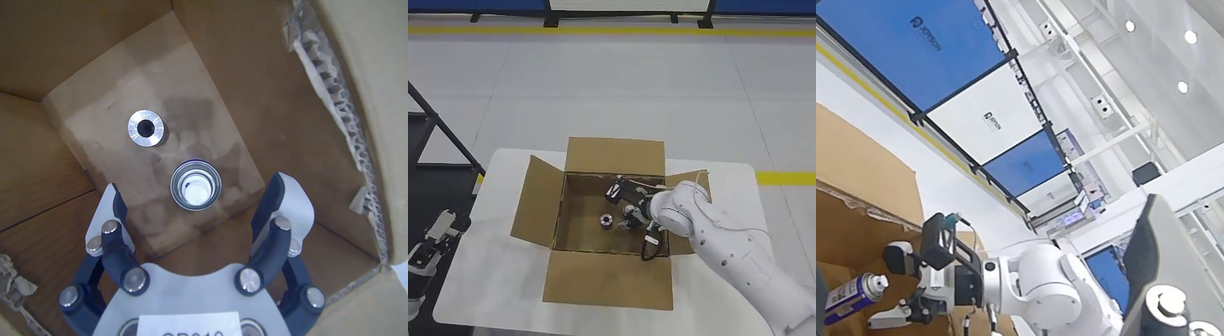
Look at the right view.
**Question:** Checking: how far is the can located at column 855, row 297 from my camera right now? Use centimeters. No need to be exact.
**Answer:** 48 centimeters.

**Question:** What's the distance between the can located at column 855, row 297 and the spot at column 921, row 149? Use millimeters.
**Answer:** 2881 millimeters.

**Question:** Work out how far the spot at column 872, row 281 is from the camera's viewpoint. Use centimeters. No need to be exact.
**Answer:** 49 centimeters.

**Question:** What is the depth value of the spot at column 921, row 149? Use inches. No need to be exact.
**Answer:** 129 inches.

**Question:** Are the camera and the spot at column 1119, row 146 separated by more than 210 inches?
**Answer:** Yes.

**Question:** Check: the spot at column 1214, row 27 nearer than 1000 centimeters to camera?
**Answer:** Yes.

